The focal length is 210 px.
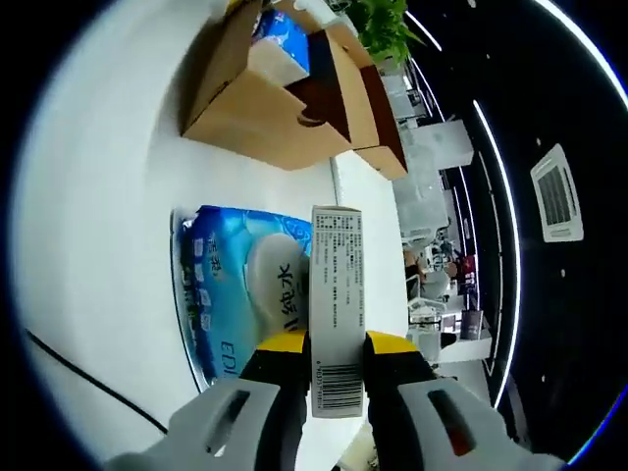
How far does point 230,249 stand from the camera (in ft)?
0.368

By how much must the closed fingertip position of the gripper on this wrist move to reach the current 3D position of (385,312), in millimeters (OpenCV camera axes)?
(149, 151, 418)

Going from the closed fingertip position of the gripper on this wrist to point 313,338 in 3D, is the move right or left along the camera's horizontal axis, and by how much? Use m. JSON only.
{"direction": "left", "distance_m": 0.018}

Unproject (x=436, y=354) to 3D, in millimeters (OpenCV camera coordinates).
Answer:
(1391, 1493, 2115)

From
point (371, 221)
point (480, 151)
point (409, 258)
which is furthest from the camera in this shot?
point (480, 151)

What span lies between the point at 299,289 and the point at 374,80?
1.468 feet

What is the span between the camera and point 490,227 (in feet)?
12.479

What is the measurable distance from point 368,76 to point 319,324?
488 millimetres

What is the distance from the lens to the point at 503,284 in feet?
11.204

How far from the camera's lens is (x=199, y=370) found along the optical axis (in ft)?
0.380

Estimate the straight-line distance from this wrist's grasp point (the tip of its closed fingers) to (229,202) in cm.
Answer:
14.4

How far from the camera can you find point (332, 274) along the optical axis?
0.098 metres

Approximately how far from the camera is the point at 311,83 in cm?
24.0

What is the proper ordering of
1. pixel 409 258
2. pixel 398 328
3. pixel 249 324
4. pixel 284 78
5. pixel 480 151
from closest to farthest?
pixel 249 324
pixel 284 78
pixel 398 328
pixel 409 258
pixel 480 151

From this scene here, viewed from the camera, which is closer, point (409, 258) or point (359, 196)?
point (359, 196)

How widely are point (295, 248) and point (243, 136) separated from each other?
0.366 ft

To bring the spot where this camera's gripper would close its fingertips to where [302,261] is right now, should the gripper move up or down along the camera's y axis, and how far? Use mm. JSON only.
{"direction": "up", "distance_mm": 39}

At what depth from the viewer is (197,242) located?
4.87 inches

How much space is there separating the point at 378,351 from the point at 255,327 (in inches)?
2.89

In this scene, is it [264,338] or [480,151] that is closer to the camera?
[264,338]

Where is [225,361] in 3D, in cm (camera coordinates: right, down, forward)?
(-7.0, 8.3, 10.9)

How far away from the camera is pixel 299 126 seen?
0.160m

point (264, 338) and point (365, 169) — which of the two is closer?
point (264, 338)

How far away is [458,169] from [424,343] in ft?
13.828

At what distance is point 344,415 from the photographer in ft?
0.266

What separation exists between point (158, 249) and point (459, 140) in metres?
5.593

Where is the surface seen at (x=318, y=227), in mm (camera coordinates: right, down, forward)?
(-5, -6, 103)
